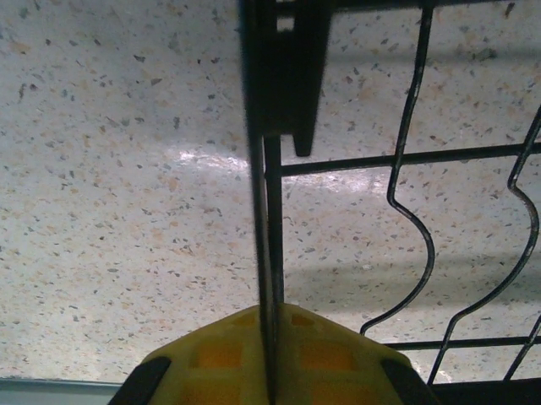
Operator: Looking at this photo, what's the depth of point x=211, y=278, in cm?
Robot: I'd say 15.5cm.
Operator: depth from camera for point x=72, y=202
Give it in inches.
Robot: I'd estimate 5.0in.
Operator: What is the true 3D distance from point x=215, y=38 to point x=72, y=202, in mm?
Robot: approx 85mm
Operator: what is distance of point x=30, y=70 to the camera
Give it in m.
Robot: It's about 0.099m away.
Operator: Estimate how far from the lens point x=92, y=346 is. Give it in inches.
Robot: 7.4in from the camera.
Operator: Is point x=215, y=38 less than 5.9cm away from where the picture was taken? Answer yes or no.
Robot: No.
